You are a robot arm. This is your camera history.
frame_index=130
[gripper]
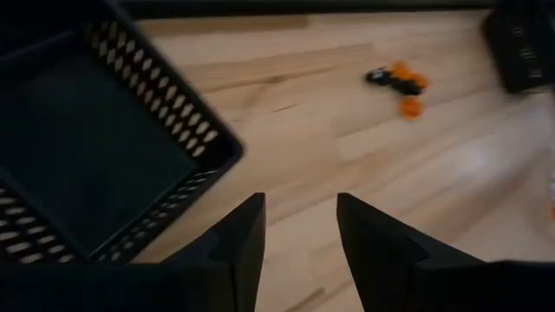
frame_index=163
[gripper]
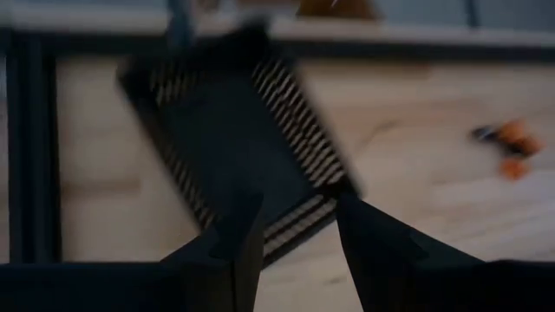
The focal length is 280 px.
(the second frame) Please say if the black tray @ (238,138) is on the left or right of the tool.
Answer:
left
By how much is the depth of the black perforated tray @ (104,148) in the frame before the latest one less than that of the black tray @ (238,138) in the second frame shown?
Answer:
6.7 cm
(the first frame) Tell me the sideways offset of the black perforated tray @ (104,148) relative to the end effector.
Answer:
left by 12.1 cm
